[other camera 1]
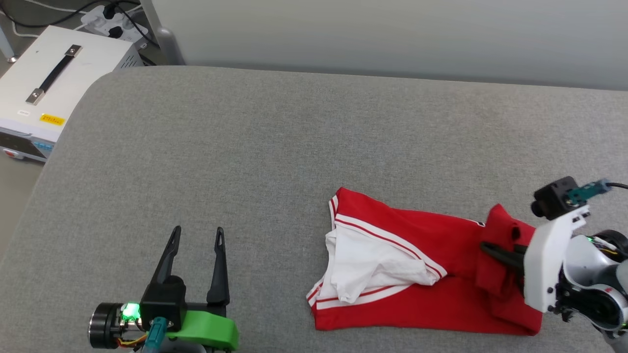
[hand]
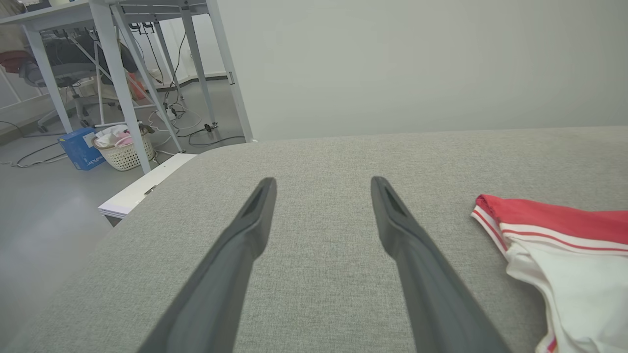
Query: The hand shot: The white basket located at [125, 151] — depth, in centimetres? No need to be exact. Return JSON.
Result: {"value_cm": 120}
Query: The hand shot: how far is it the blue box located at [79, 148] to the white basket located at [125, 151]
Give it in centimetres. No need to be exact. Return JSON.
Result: {"value_cm": 36}
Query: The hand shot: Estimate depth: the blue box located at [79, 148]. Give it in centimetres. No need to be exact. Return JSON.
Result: {"value_cm": 128}
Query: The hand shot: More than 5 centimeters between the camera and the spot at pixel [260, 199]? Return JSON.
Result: {"value": true}
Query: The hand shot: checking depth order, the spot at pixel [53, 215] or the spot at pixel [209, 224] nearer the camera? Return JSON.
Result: {"value": "spot at pixel [209, 224]"}
